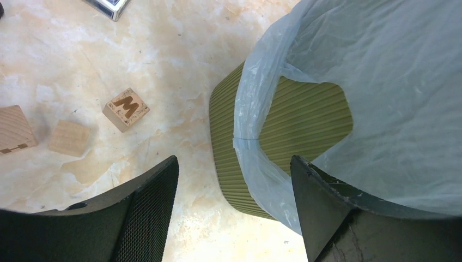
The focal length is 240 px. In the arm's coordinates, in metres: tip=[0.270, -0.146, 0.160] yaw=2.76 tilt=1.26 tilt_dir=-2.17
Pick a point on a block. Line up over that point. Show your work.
Block: pixel (16, 135)
Where the gripper would land: (162, 182)
Gap right in the image ~ -0.126 m
Gap up in the image ~ 0.024 m
Image right, in the arm's axes = (cos(yaw), sin(yaw)) = (cos(2.76), sin(2.76)) = (-0.928, 0.372)
Image up, in the arm's axes = (-sin(yaw), cos(yaw)) = (-0.372, -0.928)
Move = gap right * image right + gap up * image up = -0.126 * (-0.928, 0.372) + 0.024 * (-0.372, -0.928) = (0.108, -0.069) m
Goal = tip + move = (0.270, -0.146) + (0.108, -0.069) = (0.378, -0.215) m
Length of the move = sqrt(0.108**2 + (-0.069)**2) = 0.128 m
Lined up before moving (within 0.02 m)? 0.128 >= 0.02, so no
